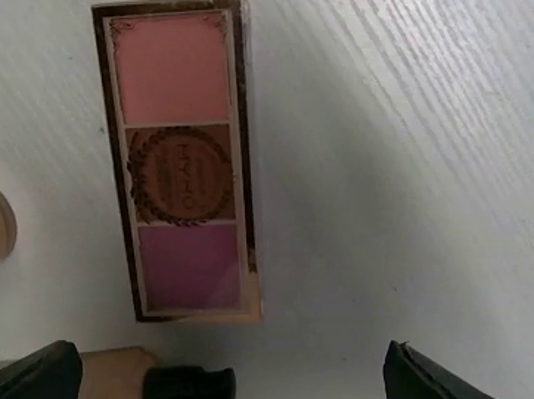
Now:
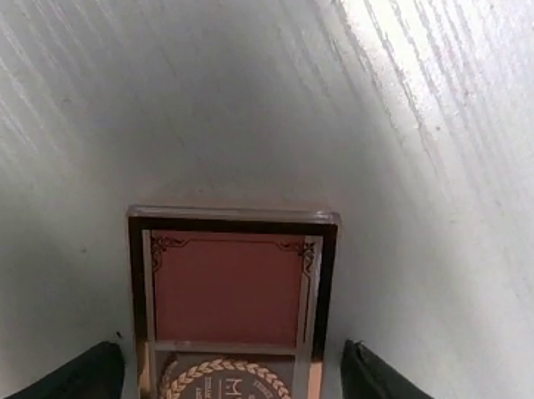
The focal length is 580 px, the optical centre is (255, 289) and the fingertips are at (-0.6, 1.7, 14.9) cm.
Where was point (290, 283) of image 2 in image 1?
[213, 53]
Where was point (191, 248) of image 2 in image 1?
[138, 29]
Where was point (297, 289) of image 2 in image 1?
[219, 58]
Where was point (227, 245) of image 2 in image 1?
[164, 24]
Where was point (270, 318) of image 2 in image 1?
[204, 88]
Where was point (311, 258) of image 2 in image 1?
[225, 28]
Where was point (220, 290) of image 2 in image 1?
[163, 65]
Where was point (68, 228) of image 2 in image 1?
[59, 40]
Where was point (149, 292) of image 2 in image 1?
[113, 72]
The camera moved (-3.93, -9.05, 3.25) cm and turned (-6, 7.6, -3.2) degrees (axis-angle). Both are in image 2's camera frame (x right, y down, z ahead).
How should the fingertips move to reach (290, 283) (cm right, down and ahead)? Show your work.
Same point in image 1: (213, 53)
Lens distortion: small
Corrected for the turn = (213, 53) rotated by (6, -7.6, 3.2) degrees = (146, -31)
Disparity in y = -31 - 283 = -314 px
Pixels from centre = -31 - 289 = -320 px
Depth = (focal length × move down - pixels from centre × move ahead) / disparity = (580 × (-9.05) - (-320) × 3.25) / (-314) = (-5249 - (-1040)) / (-314) = -4209 / (-314) = 13.4 cm
Right of the camera = (x - centre x) × depth / focal length = (290 - 255) × 13.4 / 580 = 0.8 cm
Down from the camera = (y - centre y) × depth / focal length = (283 - 289) × 13.4 / 580 = -0.1 cm
From the fingertips = (right, down, depth) - fingertips = (0.8, -0.1, 13.4) - (-0.6, 1.7, 14.9) = (1.4, -1.8, -1.5) cm
Would the fingertips close on that exact spot? no
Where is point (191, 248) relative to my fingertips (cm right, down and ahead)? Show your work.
Same point in image 1: (138, 29)
Lens distortion: small
Corrected for the turn = (138, 29) rotated by (6, -7.6, 3.2) degrees = (64, -68)
Disparity in y = -68 - 248 = -316 px
Pixels from centre = -68 - 289 = -357 px
Depth = (focal length × move down - pixels from centre × move ahead) / disparity = (580 × (-9.05) - (-357) × 3.25) / (-316) = (-5249 - (-1160.25)) / (-316) = -4088.75 / (-316) = 12.9 cm
Right of the camera = (x - centre x) × depth / focal length = (191 - 255) × 12.9 / 580 = -1.4 cm
Down from the camera = (y - centre y) × depth / focal length = (248 - 289) × 12.9 / 580 = -0.9 cm
From the fingertips = (right, down, depth) - fingertips = (-1.4, -0.9, 12.9) - (-0.6, 1.7, 14.9) = (-0.8, -2.6, -2.0) cm
Would the fingertips close on that exact spot? no
